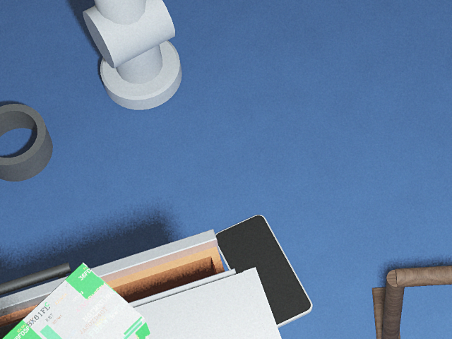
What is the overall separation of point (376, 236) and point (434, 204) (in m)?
0.093

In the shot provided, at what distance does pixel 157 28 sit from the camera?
162.7cm

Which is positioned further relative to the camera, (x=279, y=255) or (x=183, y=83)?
(x=183, y=83)

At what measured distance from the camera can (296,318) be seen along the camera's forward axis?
157.0 centimetres

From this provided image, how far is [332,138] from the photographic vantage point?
5.571 ft

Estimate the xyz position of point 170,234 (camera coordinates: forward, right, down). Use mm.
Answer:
(1647, -75, 88)

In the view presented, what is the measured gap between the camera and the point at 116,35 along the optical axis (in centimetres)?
160.9

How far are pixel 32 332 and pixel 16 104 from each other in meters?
0.948

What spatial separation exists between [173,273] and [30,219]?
524 mm

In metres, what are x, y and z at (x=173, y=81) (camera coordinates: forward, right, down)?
(1.728, -0.075, -0.125)

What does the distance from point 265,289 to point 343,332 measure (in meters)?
0.116

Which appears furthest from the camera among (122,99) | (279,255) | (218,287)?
(122,99)

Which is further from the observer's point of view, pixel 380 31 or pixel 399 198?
pixel 380 31

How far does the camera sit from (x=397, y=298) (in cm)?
137.4

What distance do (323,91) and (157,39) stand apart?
25.8 centimetres

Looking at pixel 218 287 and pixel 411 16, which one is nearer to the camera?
pixel 218 287

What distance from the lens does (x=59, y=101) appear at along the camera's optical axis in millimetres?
1765

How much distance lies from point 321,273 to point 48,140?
16.82 inches

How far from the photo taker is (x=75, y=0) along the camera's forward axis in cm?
185.1

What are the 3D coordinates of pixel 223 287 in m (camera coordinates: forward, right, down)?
(1.033, -0.002, 0.100)

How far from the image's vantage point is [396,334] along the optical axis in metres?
1.478

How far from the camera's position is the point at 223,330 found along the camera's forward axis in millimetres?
1014

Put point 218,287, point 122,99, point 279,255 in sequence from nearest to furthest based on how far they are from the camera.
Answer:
point 218,287 < point 279,255 < point 122,99
